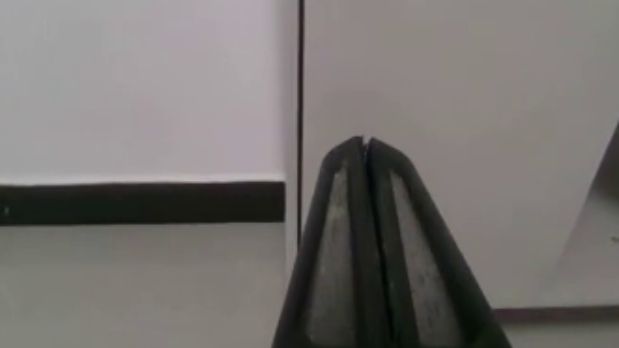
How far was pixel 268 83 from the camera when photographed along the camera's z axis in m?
0.828

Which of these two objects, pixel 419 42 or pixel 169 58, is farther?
pixel 169 58

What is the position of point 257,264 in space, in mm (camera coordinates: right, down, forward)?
(-80, 136, 919)

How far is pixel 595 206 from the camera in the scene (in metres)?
0.809

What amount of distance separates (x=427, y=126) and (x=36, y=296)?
65.3 centimetres

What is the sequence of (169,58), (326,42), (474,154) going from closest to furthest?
1. (326,42)
2. (474,154)
3. (169,58)

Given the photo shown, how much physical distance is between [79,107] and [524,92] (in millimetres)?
611

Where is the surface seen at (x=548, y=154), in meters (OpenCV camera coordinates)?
(0.215, -0.018, 0.547)

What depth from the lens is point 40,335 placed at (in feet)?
2.732

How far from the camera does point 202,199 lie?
0.946m

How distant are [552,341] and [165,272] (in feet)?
1.818

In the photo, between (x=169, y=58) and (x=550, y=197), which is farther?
(x=169, y=58)

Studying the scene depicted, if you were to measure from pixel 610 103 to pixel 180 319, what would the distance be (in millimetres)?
614

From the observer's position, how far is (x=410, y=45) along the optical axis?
46.3cm

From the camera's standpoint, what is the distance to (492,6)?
44.9cm

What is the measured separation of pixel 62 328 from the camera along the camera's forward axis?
84.2 cm

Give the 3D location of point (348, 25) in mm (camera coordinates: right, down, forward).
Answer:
(28, -108, 446)

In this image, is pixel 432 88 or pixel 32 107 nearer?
pixel 432 88

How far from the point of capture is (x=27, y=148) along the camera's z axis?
89.3cm

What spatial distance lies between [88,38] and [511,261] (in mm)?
584

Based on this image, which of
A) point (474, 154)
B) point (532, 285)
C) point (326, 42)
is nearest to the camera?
point (326, 42)

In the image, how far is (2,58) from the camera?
31.69 inches

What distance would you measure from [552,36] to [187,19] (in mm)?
470
